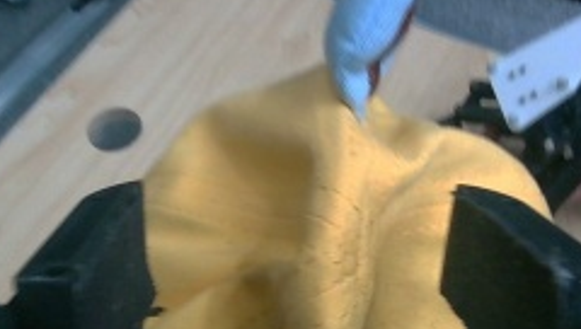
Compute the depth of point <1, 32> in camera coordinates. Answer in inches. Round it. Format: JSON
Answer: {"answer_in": 53}
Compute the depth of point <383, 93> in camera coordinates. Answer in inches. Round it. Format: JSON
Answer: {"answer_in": 20}
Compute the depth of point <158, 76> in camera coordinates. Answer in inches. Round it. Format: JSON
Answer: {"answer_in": 20}
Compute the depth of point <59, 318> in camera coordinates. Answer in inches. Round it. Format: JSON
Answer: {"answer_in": 3}
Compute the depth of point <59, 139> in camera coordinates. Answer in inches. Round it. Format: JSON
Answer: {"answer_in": 18}
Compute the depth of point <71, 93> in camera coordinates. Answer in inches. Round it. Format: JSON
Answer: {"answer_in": 19}
